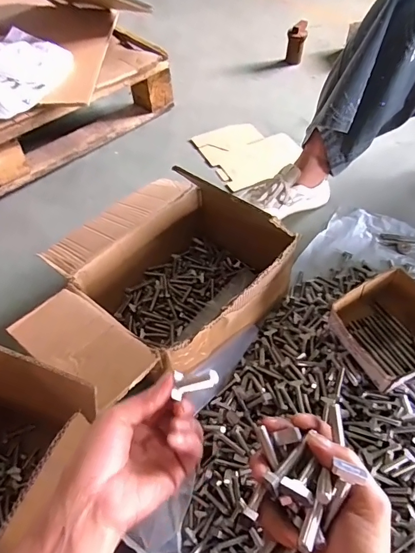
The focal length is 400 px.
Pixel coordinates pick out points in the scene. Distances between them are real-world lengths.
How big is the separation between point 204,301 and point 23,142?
720 millimetres

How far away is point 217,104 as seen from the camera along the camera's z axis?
4.367 ft

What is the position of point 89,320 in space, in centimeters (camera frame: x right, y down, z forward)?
(-18.2, 6.8, 62.1)

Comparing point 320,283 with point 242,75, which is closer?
point 320,283

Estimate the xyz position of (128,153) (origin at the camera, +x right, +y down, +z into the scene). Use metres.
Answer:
(-0.230, -0.358, 1.170)

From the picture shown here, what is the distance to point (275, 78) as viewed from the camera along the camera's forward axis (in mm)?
1427

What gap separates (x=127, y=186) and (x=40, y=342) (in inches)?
26.02

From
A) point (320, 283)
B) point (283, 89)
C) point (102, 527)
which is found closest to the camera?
point (102, 527)

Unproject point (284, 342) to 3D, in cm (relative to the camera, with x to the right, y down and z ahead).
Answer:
(14.2, 12.2, 73.6)

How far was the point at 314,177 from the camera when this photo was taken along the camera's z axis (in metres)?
0.93

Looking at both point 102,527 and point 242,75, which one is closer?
point 102,527

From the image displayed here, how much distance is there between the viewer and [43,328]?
0.62 metres

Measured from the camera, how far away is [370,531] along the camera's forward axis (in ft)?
0.81

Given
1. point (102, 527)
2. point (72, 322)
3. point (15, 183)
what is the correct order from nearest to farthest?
point (102, 527) → point (72, 322) → point (15, 183)

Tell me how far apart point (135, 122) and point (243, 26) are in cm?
75.6

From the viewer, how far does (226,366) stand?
694 mm

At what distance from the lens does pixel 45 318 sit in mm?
628

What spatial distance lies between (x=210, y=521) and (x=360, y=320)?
39.8 centimetres

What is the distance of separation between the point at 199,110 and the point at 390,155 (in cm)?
60.3

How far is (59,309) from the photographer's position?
25.09 inches

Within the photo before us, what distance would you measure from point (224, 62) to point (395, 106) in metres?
0.87

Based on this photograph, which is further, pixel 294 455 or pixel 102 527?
pixel 294 455

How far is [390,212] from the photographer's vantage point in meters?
1.01
